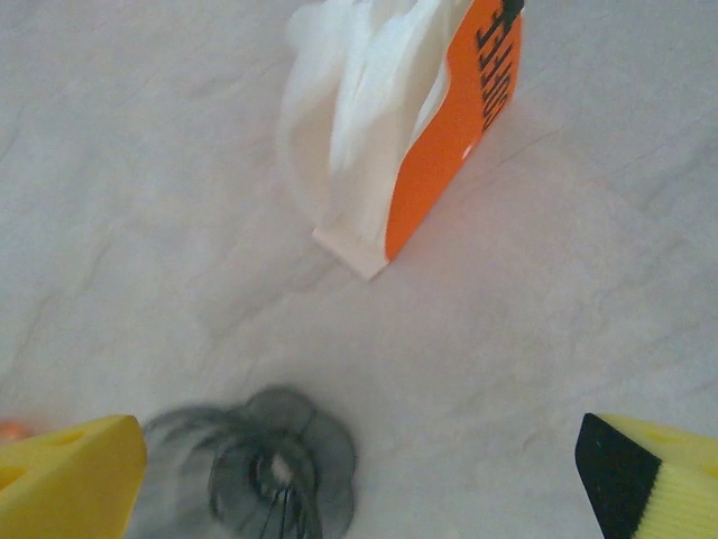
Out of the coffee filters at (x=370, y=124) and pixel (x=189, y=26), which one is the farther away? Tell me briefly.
I think pixel (x=189, y=26).
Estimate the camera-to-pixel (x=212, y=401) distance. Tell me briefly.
Roughly 0.276 metres from the viewpoint.
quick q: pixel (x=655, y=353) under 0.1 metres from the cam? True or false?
False.
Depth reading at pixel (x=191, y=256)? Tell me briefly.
It's about 0.289 metres away.
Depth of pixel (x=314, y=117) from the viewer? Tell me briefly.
Estimated at 0.172 metres.
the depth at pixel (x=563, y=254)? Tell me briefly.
Pixel (x=563, y=254) sits about 0.228 metres away.
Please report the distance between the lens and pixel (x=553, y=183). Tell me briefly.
The depth is 0.232 metres.
